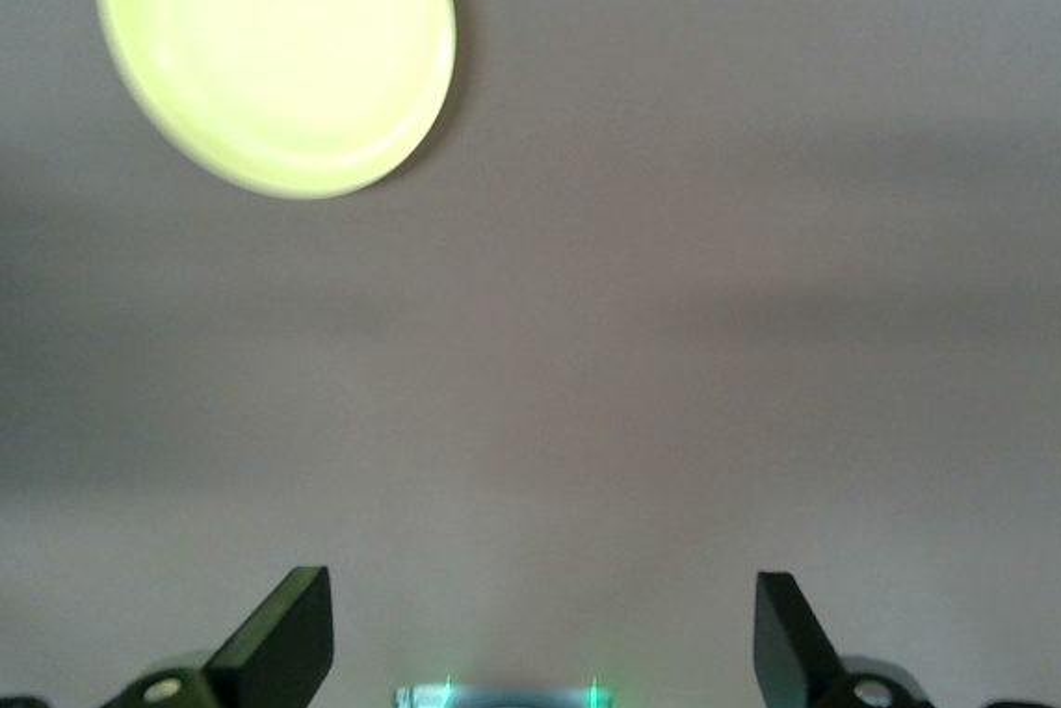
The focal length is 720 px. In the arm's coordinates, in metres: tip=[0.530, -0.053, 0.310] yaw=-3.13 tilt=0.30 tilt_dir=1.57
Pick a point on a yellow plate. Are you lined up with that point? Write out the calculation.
Yellow plate: pixel (279, 10)
Going straight down, the gripper lands at: (578, 218)
Error right in the image ~ -0.163 m
Error up in the image ~ 0.124 m
Image right, in the arm's axes = (cos(yaw), sin(yaw)) = (cos(-3.13), sin(-3.13)) = (-1.000, -0.012)
Image up, in the arm's axes = (-sin(yaw), cos(yaw)) = (0.012, -1.000)
Move = error right * image right + error up * image up = -0.163 * (-1.000, -0.012) + 0.124 * (0.012, -1.000) = (0.164, -0.122) m
Target = tip + move = (0.530, -0.053) + (0.164, -0.122) = (0.694, -0.175) m
Distance to move = sqrt(0.164**2 + (-0.122)**2) = 0.204 m
Lined up (within 0.02 m)? 0.204 >= 0.02, so no
